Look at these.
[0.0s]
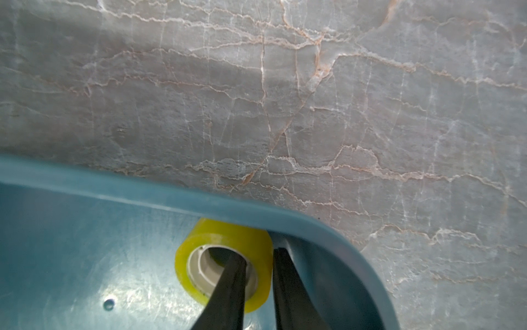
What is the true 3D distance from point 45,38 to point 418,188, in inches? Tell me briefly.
Between point 45,38 and point 418,188, the distance is 9.7 inches.

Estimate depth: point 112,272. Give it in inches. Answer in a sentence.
The estimated depth of point 112,272 from the camera is 4.1 inches.

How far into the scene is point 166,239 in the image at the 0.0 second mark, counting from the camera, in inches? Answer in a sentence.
Along the camera's viewing axis, point 166,239 in the image at the 0.0 second mark is 4.2 inches out.

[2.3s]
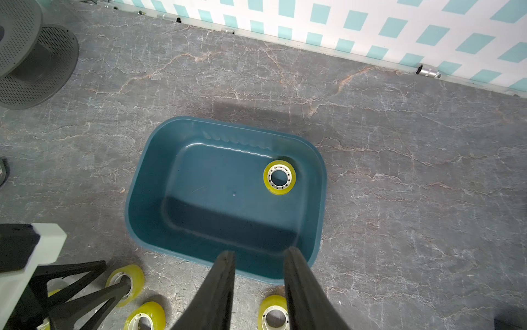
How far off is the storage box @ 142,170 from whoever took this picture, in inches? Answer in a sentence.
The distance between the lens and the storage box @ 142,170 is 10.0 inches.

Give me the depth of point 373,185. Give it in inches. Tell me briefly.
The depth at point 373,185 is 11.1 inches.

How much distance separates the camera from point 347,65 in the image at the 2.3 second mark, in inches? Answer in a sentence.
The depth at point 347,65 in the image at the 2.3 second mark is 13.2 inches.

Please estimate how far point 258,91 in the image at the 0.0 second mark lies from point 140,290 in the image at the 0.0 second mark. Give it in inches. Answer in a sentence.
The distance of point 258,91 in the image at the 0.0 second mark from point 140,290 in the image at the 0.0 second mark is about 5.1 inches.

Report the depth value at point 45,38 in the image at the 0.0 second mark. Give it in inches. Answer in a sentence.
Point 45,38 in the image at the 0.0 second mark lies at roughly 4.1 inches from the camera.

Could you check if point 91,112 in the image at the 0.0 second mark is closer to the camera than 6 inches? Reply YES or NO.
YES.

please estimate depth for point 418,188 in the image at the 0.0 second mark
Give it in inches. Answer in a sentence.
Along the camera's viewing axis, point 418,188 in the image at the 0.0 second mark is 5.1 inches out.

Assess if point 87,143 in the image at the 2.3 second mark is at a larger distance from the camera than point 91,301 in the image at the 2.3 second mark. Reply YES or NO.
YES.

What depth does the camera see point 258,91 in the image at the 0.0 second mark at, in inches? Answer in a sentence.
The distance from the camera to point 258,91 in the image at the 0.0 second mark comes out to 4.6 inches.

